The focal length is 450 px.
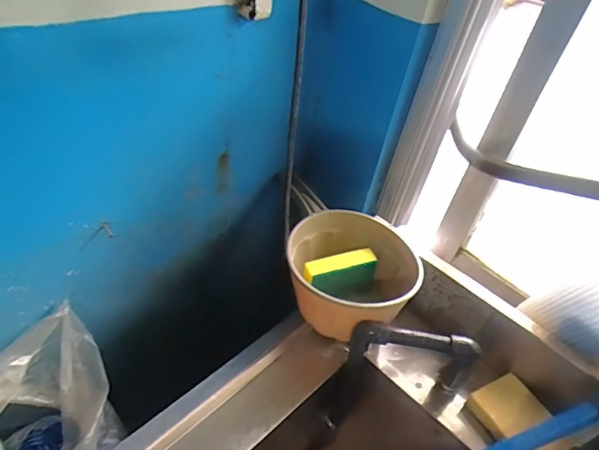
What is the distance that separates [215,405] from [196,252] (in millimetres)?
242

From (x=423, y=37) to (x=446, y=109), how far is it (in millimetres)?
124

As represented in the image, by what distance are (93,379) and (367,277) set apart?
37.7 cm

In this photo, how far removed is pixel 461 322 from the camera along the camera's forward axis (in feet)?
1.976

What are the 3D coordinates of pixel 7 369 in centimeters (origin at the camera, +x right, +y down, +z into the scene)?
(-33.7, 16.7, 51.4)

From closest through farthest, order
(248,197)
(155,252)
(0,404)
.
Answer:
(0,404) < (155,252) < (248,197)

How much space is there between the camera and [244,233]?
0.742 m

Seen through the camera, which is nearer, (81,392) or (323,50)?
(81,392)

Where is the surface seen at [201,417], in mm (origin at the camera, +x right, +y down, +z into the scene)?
(-114, 222, 516)

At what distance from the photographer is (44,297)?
533 mm

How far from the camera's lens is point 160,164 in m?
0.527

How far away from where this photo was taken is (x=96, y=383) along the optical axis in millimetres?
540

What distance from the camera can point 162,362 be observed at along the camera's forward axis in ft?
2.607

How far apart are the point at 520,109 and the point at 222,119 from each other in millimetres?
383

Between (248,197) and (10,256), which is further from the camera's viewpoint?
(248,197)

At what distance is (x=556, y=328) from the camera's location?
1.773 feet

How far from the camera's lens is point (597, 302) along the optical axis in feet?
1.590

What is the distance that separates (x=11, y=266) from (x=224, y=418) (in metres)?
0.290

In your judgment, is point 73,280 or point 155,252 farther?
point 155,252

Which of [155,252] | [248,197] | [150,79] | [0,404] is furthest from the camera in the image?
[248,197]

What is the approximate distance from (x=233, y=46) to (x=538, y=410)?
1.856ft

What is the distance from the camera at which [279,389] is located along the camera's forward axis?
55.0 cm

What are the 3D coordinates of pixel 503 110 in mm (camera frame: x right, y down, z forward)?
(273, -153, 596)
